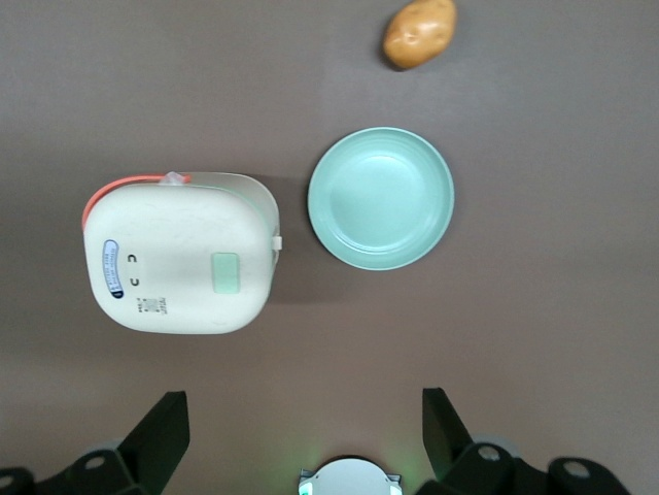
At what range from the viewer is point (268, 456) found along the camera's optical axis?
0.708 meters

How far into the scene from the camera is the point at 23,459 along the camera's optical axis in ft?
2.316

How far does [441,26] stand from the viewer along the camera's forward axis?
45.8 centimetres

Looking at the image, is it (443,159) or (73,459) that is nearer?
(443,159)

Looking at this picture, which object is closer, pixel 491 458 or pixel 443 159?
pixel 491 458

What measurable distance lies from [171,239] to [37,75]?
1.110 feet

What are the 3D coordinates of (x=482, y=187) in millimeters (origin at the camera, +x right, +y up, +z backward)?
(211, 87, -564)

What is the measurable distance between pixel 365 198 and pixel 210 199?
239mm

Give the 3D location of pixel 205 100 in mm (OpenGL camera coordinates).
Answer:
(-171, 197, -526)

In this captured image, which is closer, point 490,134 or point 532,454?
point 490,134

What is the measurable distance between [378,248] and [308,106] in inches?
8.64

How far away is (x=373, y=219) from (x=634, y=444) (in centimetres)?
64.0

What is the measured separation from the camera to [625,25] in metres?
0.503

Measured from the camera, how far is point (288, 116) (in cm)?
53.2

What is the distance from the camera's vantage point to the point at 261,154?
21.54 inches

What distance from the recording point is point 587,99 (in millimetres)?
529

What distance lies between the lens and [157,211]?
0.385 meters

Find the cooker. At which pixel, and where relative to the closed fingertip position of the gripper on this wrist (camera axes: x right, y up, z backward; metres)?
(180, 266), offset (-0.145, 0.035, -0.245)
